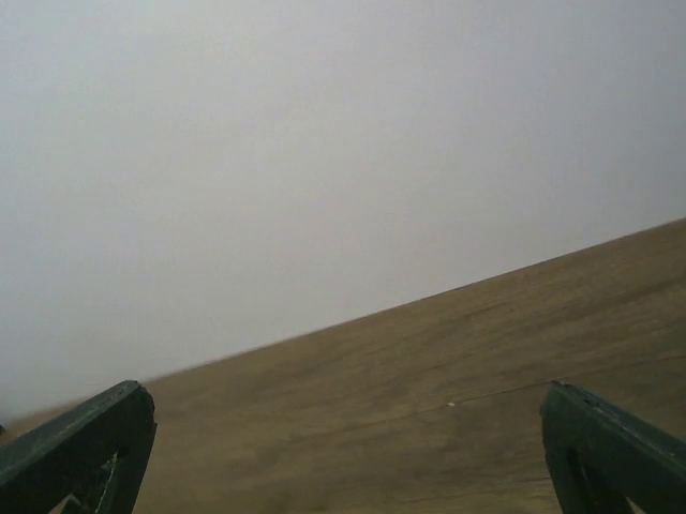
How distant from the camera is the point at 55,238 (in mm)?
537

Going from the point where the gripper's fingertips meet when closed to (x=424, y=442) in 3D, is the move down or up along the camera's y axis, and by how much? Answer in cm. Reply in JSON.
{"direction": "down", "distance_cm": 13.1}

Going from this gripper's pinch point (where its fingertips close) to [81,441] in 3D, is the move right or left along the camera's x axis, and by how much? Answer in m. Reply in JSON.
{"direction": "left", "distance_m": 0.045}

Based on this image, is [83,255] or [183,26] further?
[83,255]

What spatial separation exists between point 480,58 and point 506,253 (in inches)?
8.75

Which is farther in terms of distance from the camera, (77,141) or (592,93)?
(77,141)

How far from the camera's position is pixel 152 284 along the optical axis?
567 millimetres

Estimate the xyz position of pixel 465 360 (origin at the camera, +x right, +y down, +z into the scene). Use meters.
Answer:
(0.127, 0.105, 0.424)

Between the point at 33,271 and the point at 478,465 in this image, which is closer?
the point at 478,465

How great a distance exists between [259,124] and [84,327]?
0.434 meters

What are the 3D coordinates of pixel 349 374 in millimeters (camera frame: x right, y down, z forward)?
(10, 134, 476)

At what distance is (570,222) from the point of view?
0.468 m

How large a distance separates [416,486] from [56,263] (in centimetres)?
53.1

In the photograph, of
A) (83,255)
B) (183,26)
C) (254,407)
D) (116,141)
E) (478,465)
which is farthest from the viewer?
(83,255)

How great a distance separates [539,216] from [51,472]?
0.491 meters

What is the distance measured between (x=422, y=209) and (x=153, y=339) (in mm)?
443

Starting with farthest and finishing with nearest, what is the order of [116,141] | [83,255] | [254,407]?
[83,255] → [254,407] → [116,141]

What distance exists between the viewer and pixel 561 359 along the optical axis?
1.244 feet

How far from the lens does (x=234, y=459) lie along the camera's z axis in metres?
0.445

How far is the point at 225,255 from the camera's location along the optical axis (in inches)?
20.88

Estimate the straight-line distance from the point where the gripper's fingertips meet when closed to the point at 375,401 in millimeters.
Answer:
355

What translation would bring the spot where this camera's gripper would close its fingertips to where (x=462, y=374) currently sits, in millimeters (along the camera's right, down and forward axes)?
(118, 82, 316)

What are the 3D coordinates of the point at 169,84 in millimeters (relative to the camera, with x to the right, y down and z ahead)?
(-172, -174, 418)

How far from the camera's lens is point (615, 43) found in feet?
1.215

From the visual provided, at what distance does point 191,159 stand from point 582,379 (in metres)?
0.442

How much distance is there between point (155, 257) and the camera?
0.541 meters

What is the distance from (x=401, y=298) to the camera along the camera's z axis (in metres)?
0.545
